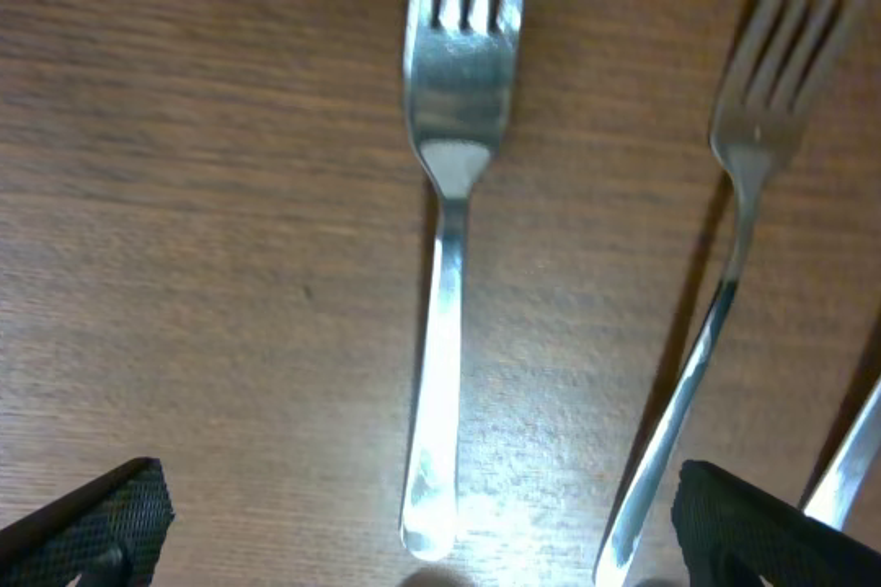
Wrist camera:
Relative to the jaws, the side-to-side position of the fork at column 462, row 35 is 1 centimeter right.
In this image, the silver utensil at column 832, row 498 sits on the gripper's right.
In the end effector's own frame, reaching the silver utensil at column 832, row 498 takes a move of 14.2 cm to the right, 6.8 cm down and 6.3 cm forward.
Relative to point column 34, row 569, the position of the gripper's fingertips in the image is higher.
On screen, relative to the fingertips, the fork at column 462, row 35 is higher.
